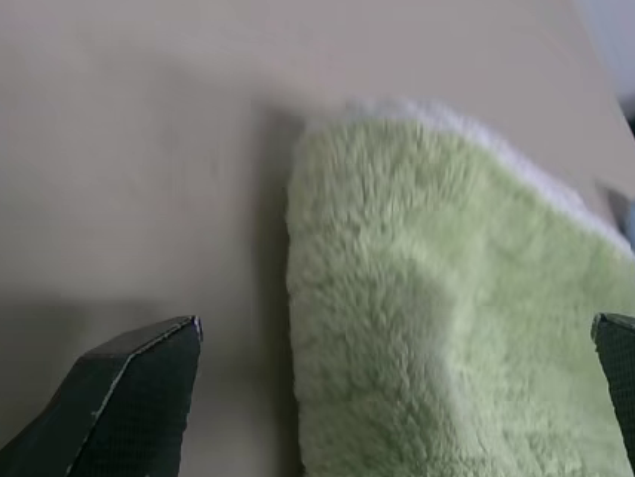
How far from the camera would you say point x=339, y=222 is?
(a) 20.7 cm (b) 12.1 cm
b

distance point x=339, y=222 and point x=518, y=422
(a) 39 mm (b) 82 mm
b

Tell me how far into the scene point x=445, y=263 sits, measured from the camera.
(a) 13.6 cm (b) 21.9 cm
a

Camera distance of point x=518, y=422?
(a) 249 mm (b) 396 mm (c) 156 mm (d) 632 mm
c

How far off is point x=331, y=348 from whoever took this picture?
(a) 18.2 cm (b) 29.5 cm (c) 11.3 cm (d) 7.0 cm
c

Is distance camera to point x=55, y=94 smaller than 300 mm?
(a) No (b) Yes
b

